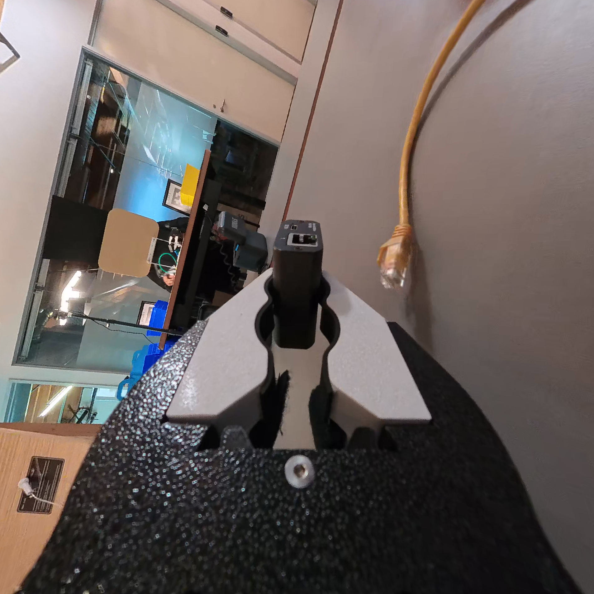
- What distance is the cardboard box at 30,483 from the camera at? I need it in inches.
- Roughly 13 inches.
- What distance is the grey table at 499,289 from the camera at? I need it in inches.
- Roughly 4 inches.
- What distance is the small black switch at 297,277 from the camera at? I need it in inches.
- Roughly 4 inches.
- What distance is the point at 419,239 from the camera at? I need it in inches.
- Roughly 6 inches.
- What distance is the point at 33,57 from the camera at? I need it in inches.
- Roughly 105 inches.
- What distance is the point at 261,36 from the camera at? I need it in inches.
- Roughly 137 inches.
